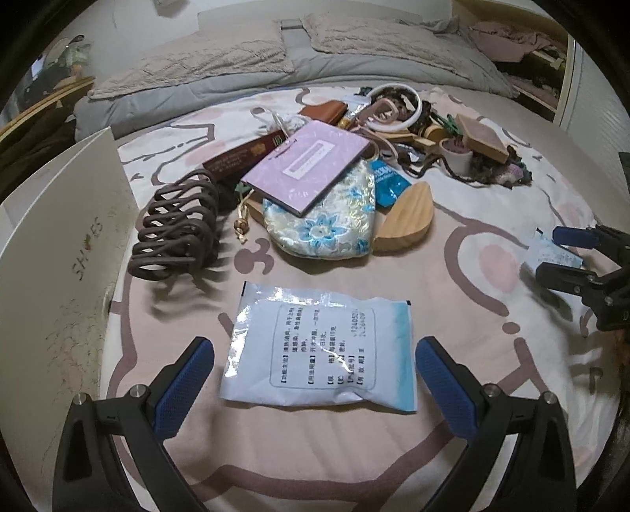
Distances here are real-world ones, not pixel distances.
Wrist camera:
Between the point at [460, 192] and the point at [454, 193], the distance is eight millimetres.
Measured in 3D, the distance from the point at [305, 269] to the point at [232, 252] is fifty-nine millimetres.
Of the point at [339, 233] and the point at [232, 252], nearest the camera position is the point at [339, 233].
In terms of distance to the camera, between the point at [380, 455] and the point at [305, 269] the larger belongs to the point at [305, 269].
